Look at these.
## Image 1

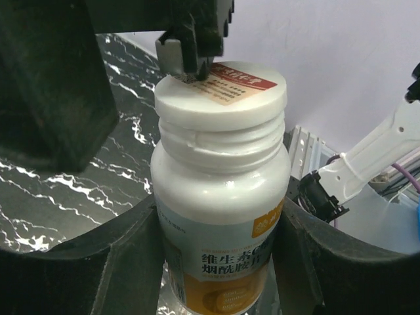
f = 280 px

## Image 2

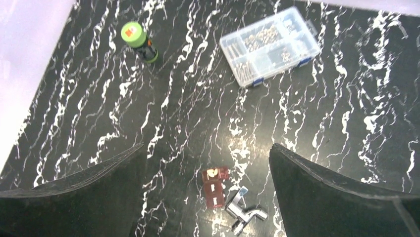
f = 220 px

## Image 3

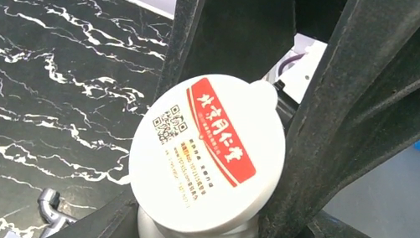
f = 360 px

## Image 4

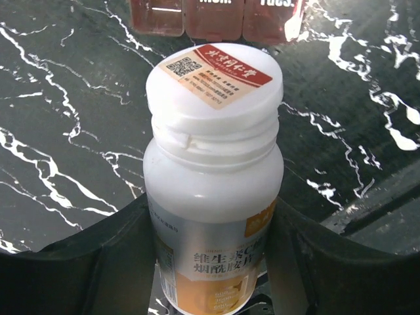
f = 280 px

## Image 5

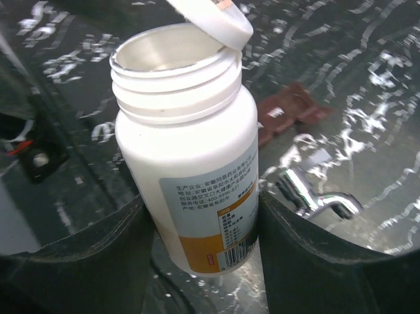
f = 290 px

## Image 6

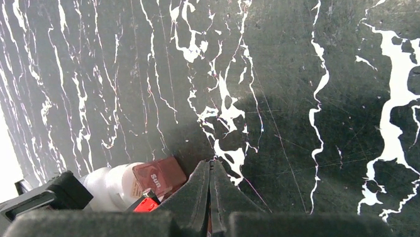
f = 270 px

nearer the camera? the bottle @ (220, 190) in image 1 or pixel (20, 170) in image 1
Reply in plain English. The closer one is the bottle @ (220, 190) in image 1.
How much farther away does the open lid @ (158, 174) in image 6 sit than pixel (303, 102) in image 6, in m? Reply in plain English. Around 0.067 meters, I think.
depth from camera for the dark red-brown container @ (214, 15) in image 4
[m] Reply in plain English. Estimated at 0.137 meters.
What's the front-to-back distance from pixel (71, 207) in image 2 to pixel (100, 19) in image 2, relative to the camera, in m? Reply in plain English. By about 0.561 meters.
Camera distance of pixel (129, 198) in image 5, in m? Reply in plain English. Its depth is about 0.377 meters.
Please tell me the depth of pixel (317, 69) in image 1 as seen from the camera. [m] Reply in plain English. I'd estimate 0.648 meters.
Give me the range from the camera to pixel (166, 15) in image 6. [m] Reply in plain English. 0.204 meters, roughly.
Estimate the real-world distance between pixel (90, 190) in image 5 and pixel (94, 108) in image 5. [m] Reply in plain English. 0.119 meters or so.
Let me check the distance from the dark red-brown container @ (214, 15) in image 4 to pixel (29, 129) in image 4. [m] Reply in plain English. 0.160 meters or so.
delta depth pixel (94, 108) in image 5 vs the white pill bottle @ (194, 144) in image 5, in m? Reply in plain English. 0.330 meters.
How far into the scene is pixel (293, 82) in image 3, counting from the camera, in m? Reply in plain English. Roughly 0.490 meters.
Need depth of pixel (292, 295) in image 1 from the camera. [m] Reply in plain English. The camera is 0.094 meters from pixel (292, 295) in image 1.
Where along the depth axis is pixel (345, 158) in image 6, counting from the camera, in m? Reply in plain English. Close to 0.148 meters.
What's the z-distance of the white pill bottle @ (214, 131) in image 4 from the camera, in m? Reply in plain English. The white pill bottle @ (214, 131) in image 4 sits about 0.072 meters away.
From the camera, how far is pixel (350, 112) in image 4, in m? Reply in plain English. Around 0.183 meters.
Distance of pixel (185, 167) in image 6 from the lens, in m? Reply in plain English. Maybe 0.239 meters.
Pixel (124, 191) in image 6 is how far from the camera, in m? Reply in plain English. The depth is 0.209 meters.
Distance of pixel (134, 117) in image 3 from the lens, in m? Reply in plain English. Roughly 0.591 meters.
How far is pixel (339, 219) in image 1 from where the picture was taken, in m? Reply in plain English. That's 0.629 meters.
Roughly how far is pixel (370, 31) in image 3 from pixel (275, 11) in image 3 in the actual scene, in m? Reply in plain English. roughly 0.055 meters
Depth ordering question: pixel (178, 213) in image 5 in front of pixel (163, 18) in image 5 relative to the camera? yes
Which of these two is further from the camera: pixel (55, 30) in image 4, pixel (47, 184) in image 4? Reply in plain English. That would be pixel (47, 184) in image 4.
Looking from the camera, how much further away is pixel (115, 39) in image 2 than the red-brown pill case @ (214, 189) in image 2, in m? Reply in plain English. Approximately 0.137 meters.
